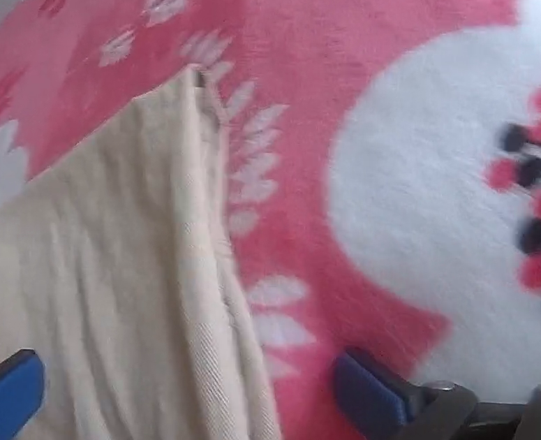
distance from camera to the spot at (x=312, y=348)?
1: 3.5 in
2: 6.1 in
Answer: 2
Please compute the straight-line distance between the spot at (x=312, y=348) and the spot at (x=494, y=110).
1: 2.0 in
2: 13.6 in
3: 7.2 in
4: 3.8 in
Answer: 4
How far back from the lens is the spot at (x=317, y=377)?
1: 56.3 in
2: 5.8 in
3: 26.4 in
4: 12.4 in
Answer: 2
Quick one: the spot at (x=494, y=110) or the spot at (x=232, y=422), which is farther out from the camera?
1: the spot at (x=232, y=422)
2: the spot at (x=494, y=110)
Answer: 2
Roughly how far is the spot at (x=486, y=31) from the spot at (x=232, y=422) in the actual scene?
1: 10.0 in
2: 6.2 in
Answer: 2
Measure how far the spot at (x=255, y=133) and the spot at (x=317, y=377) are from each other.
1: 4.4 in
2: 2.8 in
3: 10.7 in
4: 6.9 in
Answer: 1
